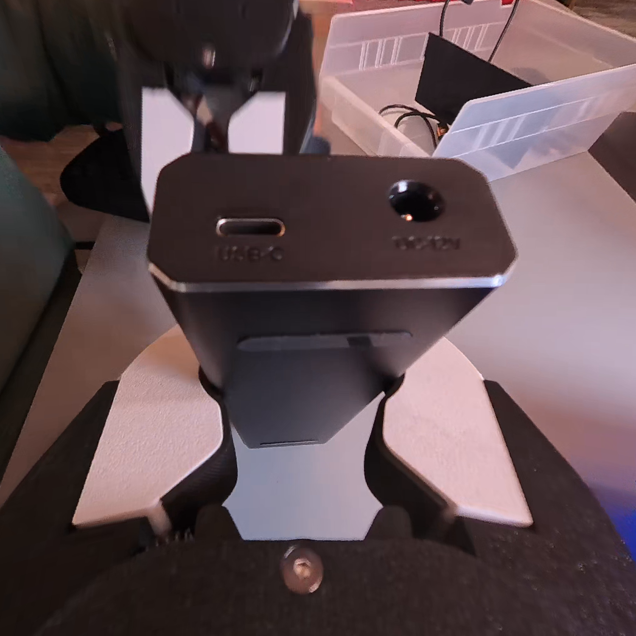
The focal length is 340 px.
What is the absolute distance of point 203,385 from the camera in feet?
0.28

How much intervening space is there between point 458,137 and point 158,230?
332 millimetres

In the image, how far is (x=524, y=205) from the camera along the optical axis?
38.0 cm

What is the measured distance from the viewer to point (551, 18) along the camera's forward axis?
44.6 centimetres

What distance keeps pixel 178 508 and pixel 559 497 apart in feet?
0.23

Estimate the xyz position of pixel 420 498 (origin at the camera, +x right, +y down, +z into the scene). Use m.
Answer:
(0.019, 0.035, 0.065)

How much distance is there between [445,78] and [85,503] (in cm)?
53.7

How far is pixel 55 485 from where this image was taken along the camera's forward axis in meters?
0.06

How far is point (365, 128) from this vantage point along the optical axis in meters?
0.38

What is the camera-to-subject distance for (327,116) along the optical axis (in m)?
0.46

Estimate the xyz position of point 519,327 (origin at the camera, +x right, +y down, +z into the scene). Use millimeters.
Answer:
(160, 9, 282)

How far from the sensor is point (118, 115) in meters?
0.33

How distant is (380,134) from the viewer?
35.8 cm

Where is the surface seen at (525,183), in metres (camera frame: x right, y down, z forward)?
(0.233, -0.151, 0.405)

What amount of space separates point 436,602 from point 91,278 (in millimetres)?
314

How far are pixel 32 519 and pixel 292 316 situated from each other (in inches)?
2.29

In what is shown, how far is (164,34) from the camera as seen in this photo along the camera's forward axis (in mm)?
154
